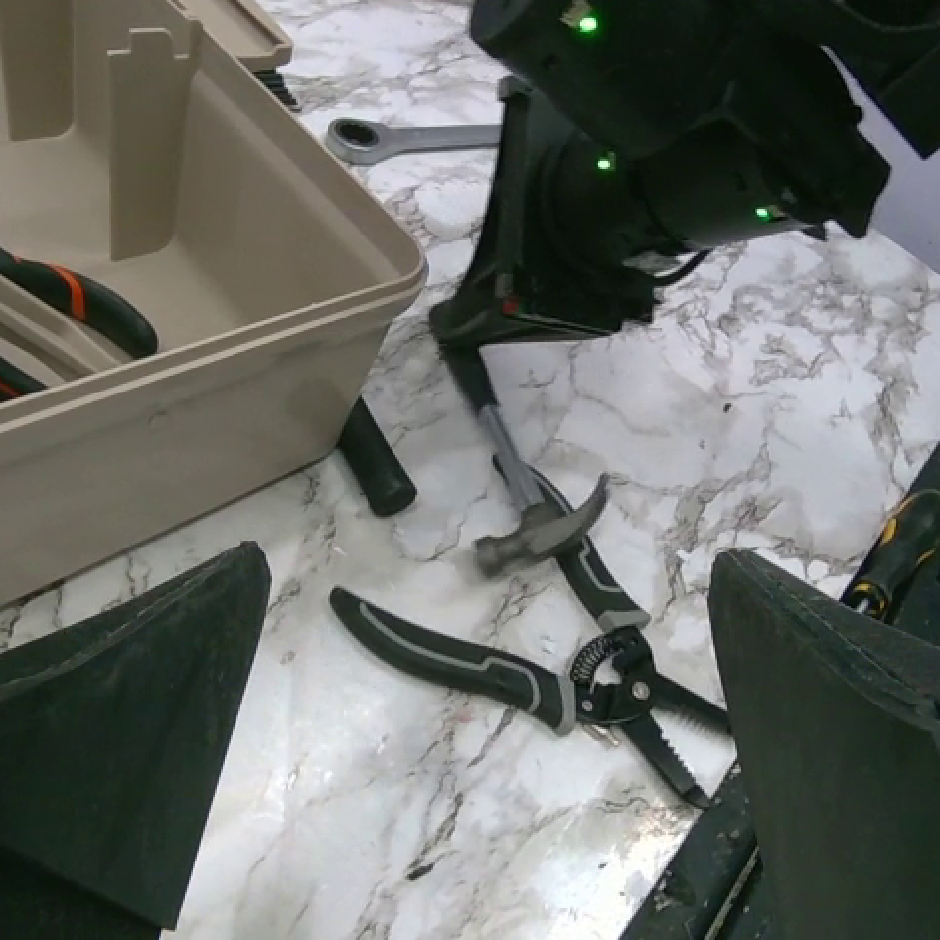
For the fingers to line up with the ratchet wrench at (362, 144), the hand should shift 100 mm to the left.
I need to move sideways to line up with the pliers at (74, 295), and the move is 184 mm to the left.
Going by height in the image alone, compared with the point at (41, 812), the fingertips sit higher.
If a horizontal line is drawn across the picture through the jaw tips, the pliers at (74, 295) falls above it.
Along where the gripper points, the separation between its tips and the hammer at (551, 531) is 119 mm.
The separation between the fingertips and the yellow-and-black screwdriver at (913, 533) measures 364 mm.
